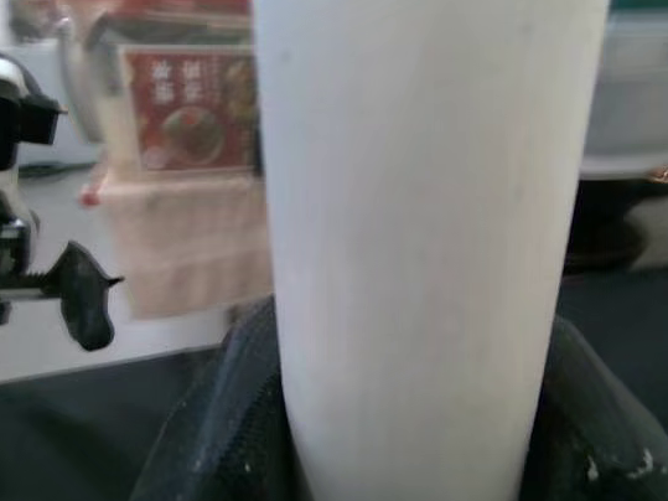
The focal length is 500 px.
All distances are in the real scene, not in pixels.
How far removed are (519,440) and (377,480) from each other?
0.061 ft

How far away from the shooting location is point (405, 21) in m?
0.051

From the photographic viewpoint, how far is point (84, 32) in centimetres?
59.6

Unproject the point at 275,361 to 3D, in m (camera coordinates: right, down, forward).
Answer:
(-0.008, 0.015, 0.066)

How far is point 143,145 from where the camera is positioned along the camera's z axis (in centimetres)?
65.0

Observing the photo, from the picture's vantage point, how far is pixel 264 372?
0.211ft

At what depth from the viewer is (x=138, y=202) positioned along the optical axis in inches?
25.00

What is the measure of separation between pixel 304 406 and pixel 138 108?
2.126 ft

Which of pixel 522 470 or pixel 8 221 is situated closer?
pixel 522 470

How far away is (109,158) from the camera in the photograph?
25.96 inches

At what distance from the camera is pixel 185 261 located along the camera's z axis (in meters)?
0.686

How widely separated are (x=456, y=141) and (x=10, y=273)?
0.845ft

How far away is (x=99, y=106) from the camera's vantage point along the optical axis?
630 millimetres

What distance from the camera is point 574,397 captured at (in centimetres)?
6.1

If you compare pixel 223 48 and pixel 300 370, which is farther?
pixel 223 48

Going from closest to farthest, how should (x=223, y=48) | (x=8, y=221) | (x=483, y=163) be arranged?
1. (x=483, y=163)
2. (x=8, y=221)
3. (x=223, y=48)

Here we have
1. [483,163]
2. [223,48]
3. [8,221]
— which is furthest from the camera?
[223,48]

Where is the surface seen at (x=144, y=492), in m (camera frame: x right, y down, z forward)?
(-0.021, 0.026, 0.055)

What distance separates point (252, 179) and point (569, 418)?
0.651 metres

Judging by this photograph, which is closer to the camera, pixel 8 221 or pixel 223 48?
pixel 8 221

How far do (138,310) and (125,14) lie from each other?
1.210ft

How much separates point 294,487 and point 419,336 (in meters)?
0.030

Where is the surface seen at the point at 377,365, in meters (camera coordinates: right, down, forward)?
(0.005, 0.013, 0.055)
